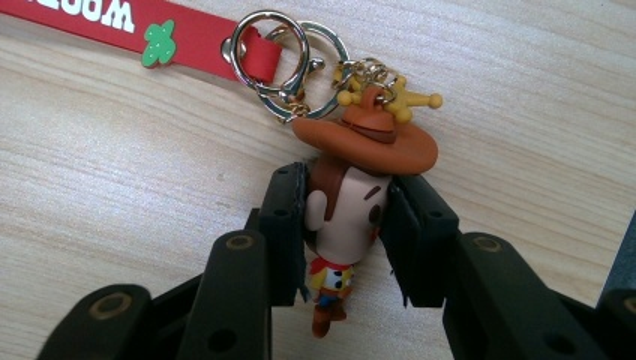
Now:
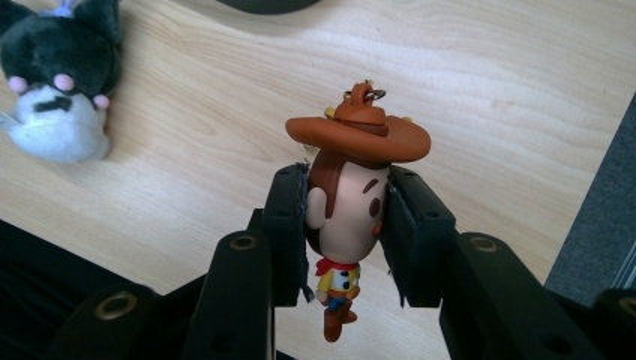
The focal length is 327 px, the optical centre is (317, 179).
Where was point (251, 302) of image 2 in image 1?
on the gripper
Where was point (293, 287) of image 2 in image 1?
on the gripper
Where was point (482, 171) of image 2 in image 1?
[467, 54]
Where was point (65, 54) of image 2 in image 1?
out of view
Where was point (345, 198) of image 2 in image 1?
moved
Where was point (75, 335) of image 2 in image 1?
on the gripper
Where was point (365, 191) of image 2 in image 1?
moved
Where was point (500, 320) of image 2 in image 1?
on the gripper
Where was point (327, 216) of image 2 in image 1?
moved
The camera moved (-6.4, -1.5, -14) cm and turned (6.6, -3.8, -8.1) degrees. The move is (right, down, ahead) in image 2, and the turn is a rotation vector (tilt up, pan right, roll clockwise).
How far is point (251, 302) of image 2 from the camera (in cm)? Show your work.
In image 1: it moves with the camera, so can't triangulate
Estimated depth ~ 5.5 cm
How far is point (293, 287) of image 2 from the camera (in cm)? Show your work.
In image 1: it moves with the camera, so can't triangulate
Estimated depth ~ 8.0 cm
